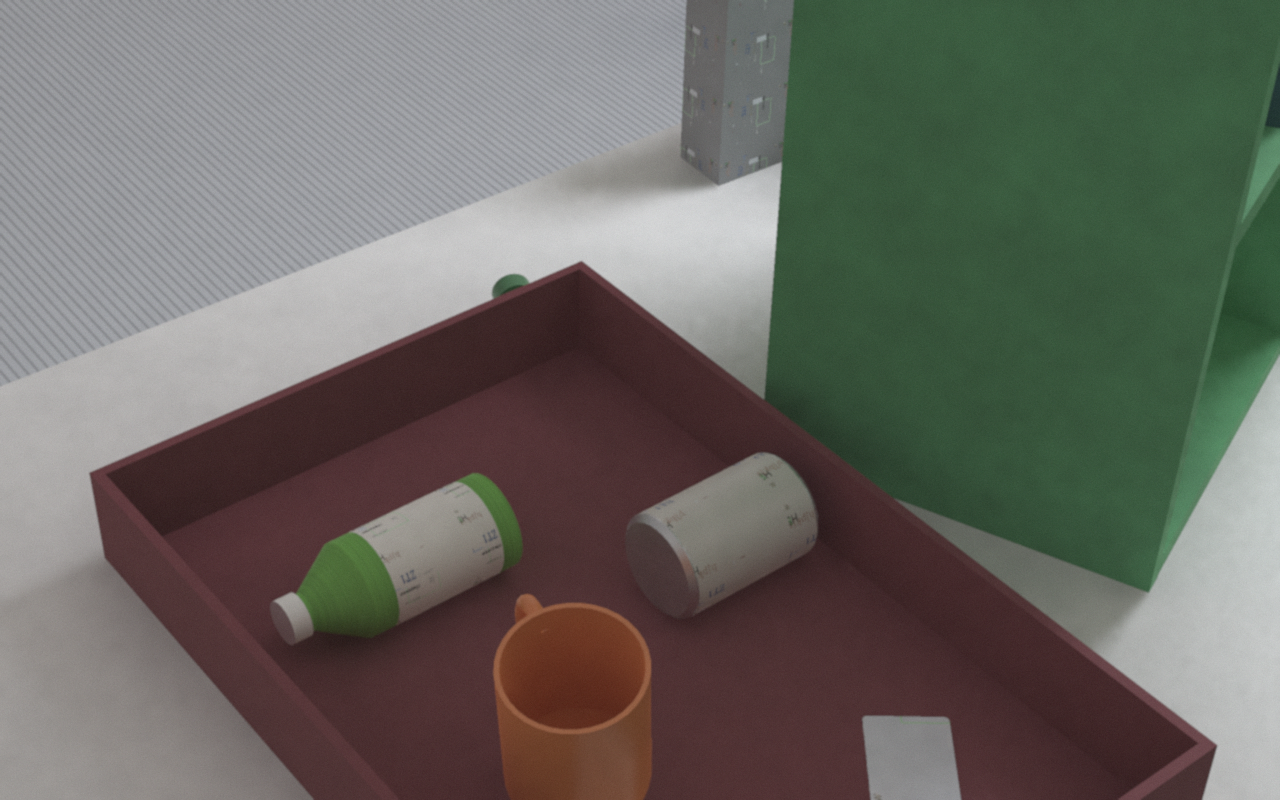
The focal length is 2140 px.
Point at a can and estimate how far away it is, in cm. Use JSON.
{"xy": [721, 535], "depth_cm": 136.3}
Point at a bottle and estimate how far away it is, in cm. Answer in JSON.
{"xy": [404, 563], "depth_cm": 134.8}
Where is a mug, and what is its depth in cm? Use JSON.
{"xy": [573, 690], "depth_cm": 126.5}
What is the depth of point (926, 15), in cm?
127.3
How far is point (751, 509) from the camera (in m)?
1.38
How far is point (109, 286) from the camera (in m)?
3.12
